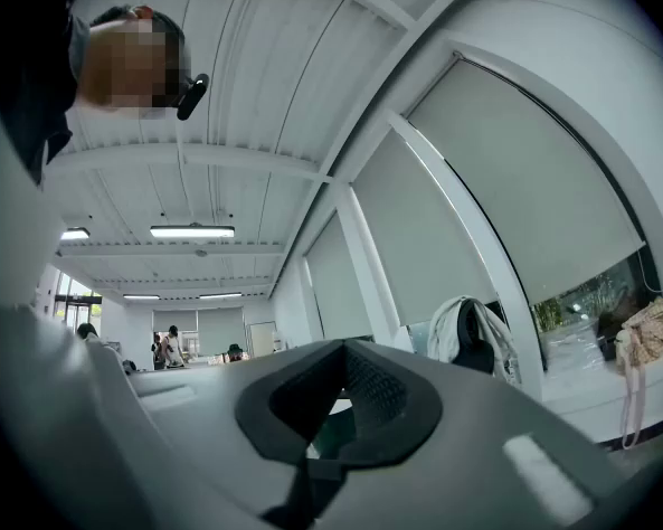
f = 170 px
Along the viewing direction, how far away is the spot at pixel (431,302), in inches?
38.6 inches
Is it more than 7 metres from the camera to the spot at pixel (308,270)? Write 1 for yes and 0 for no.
0
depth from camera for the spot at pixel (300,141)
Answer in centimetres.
147.3 centimetres
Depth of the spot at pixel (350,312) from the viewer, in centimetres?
190.9 centimetres
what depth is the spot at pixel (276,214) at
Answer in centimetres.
240.2 centimetres
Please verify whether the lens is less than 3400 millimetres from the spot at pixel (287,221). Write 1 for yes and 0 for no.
1
